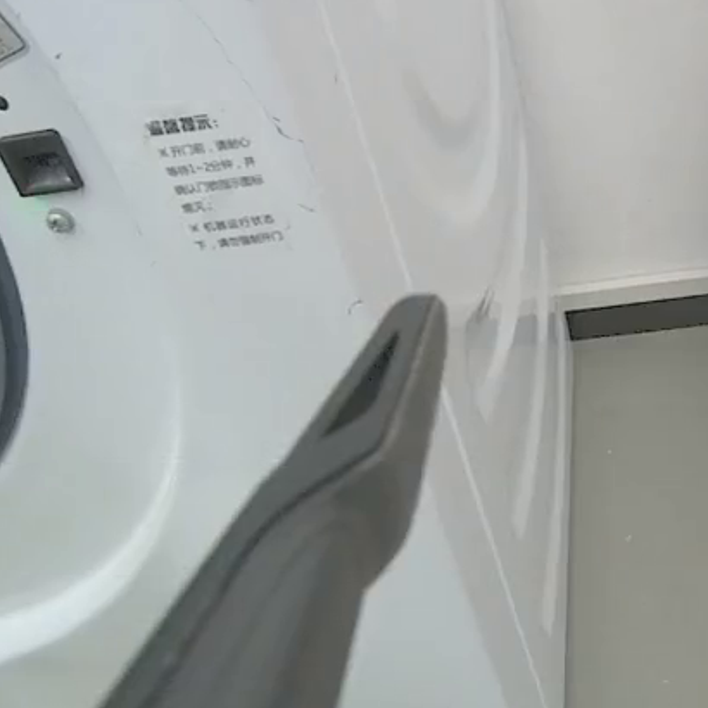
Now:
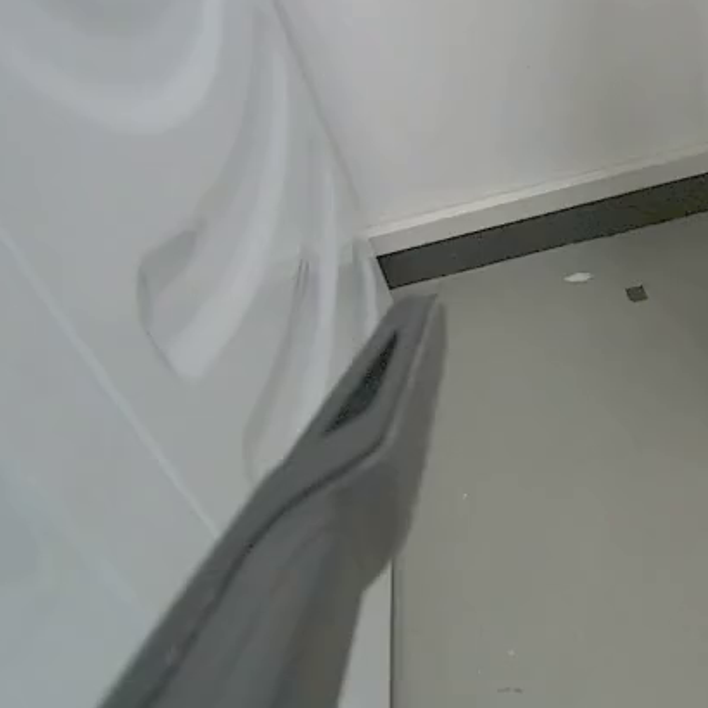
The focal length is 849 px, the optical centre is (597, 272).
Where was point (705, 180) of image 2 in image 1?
out of view
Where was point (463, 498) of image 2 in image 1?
[629, 538]
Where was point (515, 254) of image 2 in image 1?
[684, 325]
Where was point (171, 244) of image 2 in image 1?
[477, 313]
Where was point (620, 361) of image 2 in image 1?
out of view
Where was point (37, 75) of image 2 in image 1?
[430, 193]
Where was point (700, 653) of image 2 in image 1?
out of view
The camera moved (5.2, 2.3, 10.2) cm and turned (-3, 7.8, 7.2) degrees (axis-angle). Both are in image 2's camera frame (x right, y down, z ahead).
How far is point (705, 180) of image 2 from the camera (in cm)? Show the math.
Same point in image 1: out of view, so can't triangulate
Estimated depth ~ 81.9 cm
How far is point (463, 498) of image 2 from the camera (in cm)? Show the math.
Same point in image 1: (629, 538)
Lens distortion: small
Corrected for the turn = (629, 538) rotated by (3, -7.8, -7.2) degrees = (544, 492)
Shift in x = 544 - 463 = 81 px
Pixels from centre = 544 - 597 = -53 px
Depth = (focal length * move right - pixels from centre * move ahead) / shift = (849 * 5.2 - (-53) * 10.2) / 81 = (4414.8 - (-540.6)) / 81 = 4955.4 / 81 = 61.2 cm
